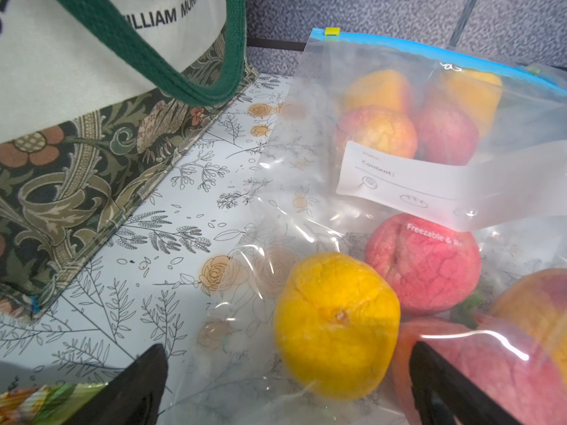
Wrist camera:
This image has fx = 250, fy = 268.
The distance from the camera to point (63,381) is 6 inches.
Seen from the camera, point (24,53) lies at a depth of 4 inches.
From the lens, point (27,264) is about 6 inches away.
The scene depth at point (19,378) is 6 inches.
The distance between the camera and point (302,326) comes out to 4 inches.
Measured point to point, point (302,326) and point (19,378) are 7 inches apart.
Point (173,152) sits 9 inches from the camera.
Measured from the camera, point (127,106) is 7 inches away.
